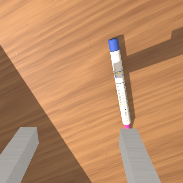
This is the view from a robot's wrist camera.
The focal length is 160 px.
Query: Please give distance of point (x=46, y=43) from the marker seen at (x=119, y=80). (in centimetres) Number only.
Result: 10.5
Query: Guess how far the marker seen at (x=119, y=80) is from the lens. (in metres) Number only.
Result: 0.206
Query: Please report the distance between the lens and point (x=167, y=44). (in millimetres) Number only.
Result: 201
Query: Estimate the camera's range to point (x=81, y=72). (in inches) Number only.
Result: 8.4
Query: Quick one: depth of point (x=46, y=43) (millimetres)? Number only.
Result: 200
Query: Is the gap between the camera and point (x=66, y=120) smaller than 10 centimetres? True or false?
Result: False.
